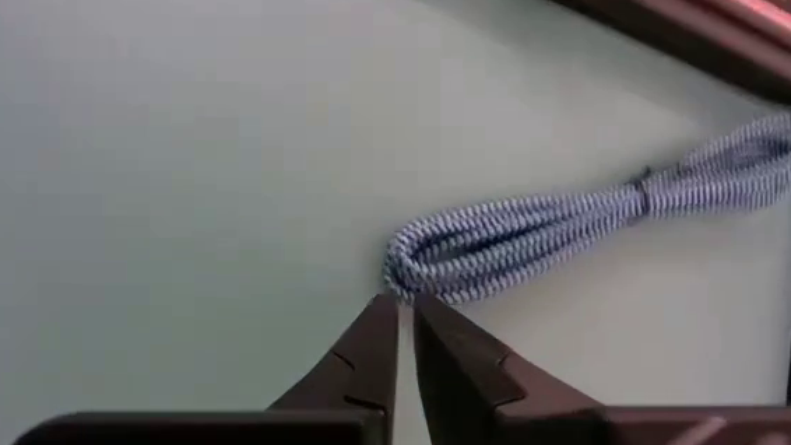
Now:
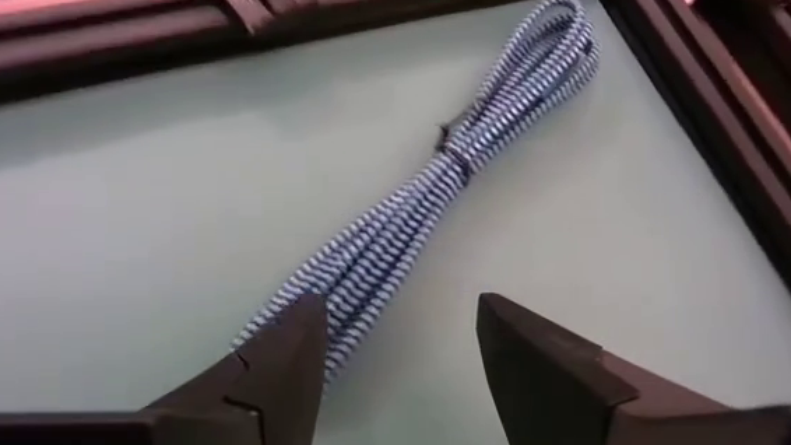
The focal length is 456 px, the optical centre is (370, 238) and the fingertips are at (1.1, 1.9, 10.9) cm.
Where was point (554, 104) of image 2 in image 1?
[738, 209]
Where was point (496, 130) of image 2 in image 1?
[686, 198]
